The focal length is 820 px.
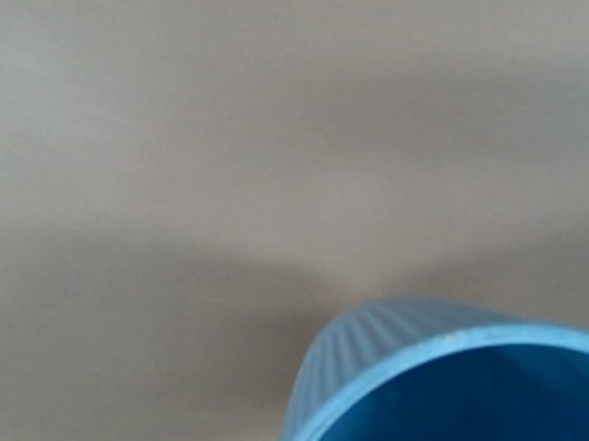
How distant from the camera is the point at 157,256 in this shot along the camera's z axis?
264 mm

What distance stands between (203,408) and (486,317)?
0.14 m

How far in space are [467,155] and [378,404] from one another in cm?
8.5

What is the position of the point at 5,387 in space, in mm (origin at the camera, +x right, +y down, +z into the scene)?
(-94, 54, 268)

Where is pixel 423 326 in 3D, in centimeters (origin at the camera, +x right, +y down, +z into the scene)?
(2.3, 1.9, 14.8)

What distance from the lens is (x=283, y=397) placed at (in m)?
0.27

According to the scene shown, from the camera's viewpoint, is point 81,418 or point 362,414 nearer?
point 362,414

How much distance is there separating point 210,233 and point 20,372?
7.7 centimetres

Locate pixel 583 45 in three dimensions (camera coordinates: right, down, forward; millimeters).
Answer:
(93, -57, 261)

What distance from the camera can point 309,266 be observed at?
267mm

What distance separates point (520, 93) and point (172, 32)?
0.11 meters

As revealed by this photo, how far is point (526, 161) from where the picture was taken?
0.871 ft

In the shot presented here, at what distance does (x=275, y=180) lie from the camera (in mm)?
263

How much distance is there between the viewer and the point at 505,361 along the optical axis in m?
0.22

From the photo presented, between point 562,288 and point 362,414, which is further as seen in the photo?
point 562,288

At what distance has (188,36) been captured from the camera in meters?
0.26

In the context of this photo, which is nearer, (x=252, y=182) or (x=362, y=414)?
(x=362, y=414)

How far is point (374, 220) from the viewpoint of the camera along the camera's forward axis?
26.6 cm

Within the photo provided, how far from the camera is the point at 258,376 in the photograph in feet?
0.89

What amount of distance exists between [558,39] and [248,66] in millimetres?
100
